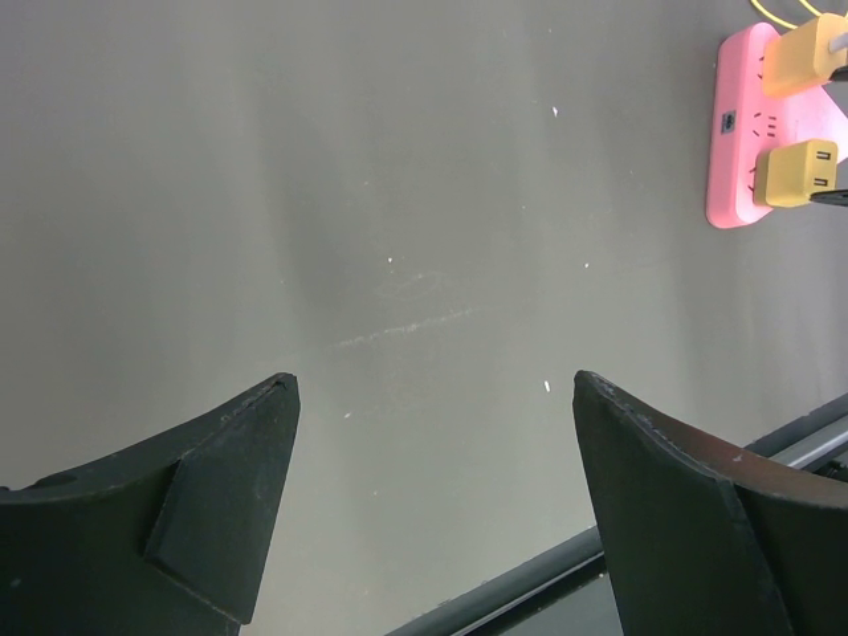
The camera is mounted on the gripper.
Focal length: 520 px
- lateral move to align with the pink power strip (inches): right by 9
- sideways alignment to the yellow plug near (796, 171) (inches): right by 10
- the pink power strip ahead of fingertips along the tool axis (inches): 11
- the yellow plug near (796, 171) depth estimate (inches): 14
